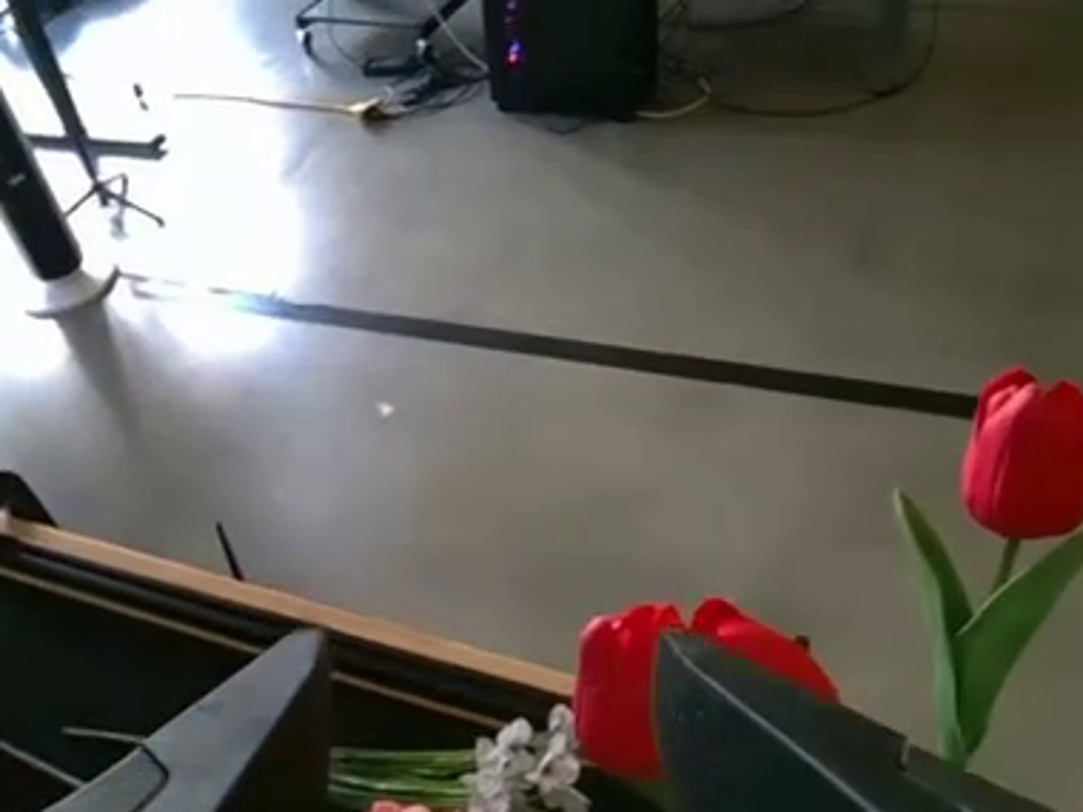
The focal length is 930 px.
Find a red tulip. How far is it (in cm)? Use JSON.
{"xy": [1030, 454], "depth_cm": 24.5}
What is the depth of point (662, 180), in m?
2.54
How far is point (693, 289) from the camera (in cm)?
221.0
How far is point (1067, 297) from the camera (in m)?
2.00
